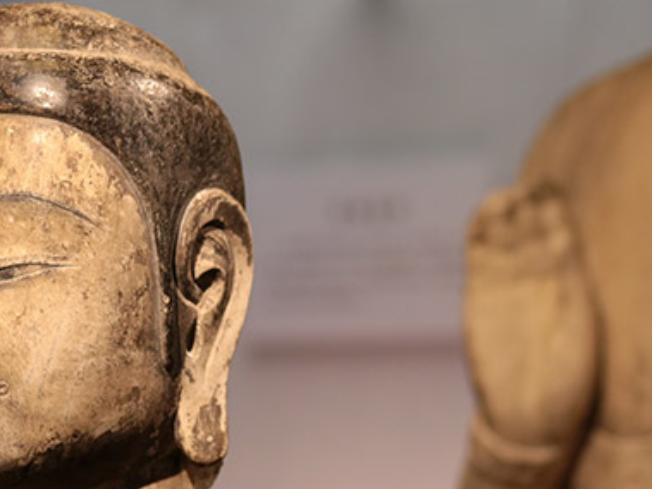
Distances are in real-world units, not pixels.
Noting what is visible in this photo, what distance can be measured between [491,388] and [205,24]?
252 cm

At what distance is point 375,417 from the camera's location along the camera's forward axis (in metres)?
5.30

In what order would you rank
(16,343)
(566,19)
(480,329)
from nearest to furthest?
1. (16,343)
2. (480,329)
3. (566,19)

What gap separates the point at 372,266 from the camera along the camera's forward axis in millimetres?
5254

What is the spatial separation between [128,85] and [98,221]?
6.2 inches

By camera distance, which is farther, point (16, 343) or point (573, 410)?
point (573, 410)

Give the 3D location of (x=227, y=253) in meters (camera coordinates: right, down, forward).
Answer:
(-0.11, 0.01, 2.32)

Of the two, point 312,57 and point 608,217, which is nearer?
point 608,217

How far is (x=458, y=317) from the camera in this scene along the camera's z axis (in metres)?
5.18

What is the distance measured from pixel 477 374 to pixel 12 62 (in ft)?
4.18

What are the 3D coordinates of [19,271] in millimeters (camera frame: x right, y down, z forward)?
(-313, 27, 2123)

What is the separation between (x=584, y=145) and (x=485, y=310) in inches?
17.8

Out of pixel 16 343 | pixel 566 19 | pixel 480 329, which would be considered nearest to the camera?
pixel 16 343

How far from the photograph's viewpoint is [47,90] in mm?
2156

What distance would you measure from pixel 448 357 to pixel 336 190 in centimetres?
54

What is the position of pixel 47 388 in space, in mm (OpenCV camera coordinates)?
(-284, 146, 2118)

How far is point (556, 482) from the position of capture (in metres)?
3.31

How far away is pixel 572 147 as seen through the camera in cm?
357

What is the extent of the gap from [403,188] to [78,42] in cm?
310

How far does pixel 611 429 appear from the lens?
333cm

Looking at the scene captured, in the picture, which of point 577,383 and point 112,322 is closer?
point 112,322

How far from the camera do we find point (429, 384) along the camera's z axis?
523cm

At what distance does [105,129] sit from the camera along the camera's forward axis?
85.4 inches
